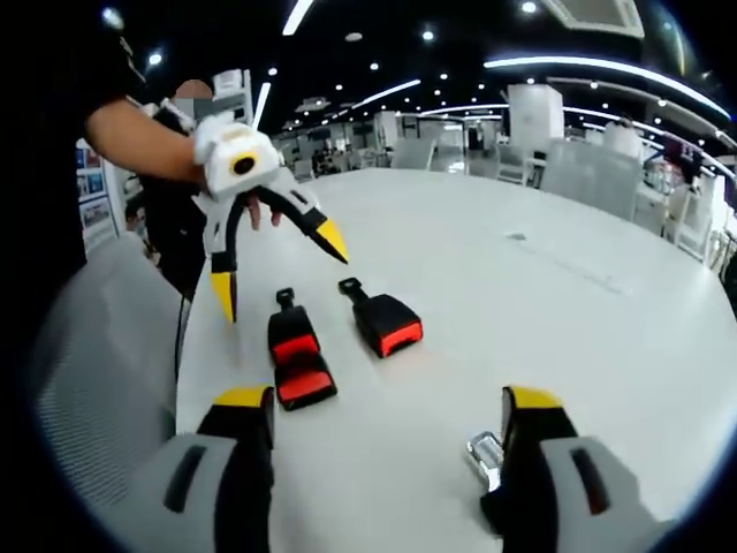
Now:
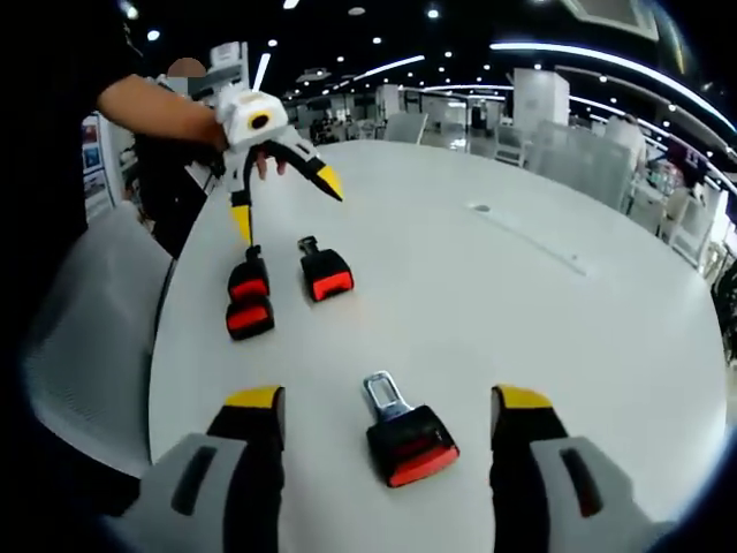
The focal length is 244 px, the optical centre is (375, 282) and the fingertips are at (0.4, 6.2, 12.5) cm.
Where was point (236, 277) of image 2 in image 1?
[275, 332]
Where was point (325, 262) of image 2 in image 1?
[385, 311]
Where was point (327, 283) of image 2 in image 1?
[396, 338]
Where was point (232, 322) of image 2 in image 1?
[284, 391]
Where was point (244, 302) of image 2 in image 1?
[294, 365]
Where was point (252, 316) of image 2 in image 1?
[310, 384]
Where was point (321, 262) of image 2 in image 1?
[380, 311]
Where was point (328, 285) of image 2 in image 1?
[397, 339]
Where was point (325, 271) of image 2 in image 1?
[389, 323]
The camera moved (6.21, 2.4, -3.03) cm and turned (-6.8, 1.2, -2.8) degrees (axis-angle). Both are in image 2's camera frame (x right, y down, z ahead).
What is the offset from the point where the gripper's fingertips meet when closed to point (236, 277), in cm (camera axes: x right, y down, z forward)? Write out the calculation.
Match in image 1: (275, 332)
Lens distortion: too large to triangulate
Estimated depth ≈ 26.3 cm
Right of the camera ≈ -16.9 cm
Down from the camera ≈ -0.7 cm
From the fingertips = (right, down, depth) - fingertips = (-16.9, -0.7, 26.3) - (0.4, 6.2, 12.5) = (-17.3, -6.9, 13.8) cm
Would the fingertips close on that exact spot? no
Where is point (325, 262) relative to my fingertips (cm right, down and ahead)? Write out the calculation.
Match in image 1: (385, 311)
Lens distortion: small
Corrected for the turn = (385, 311) rotated by (6.8, -1.2, 2.8) degrees = (379, 282)
Disparity in x = 379 - 325 = 54 px
Pixels from centre = 379 - 375 = 4 px
Depth = (focal length * move right - pixels from centre * move ahead) / disparity = (244 * 6.21 - 4 * (-3.03)) / 54 = (1515.24 - (-12.12)) / 54 = 1527.36 / 54 = 28.3 cm
Right of the camera = (x - centre x) * depth / focal length = (325 - 375) * 28.3 / 244 = -5.8 cm
Down from the camera = (y - centre y) * depth / focal length = (262 - 282) * 28.3 / 244 = -2.3 cm
From the fingertips = (right, down, depth) - fingertips = (-5.8, -2.3, 28.3) - (0.4, 6.2, 12.5) = (-6.2, -8.5, 15.8) cm
Would the fingertips close on that exact spot? no
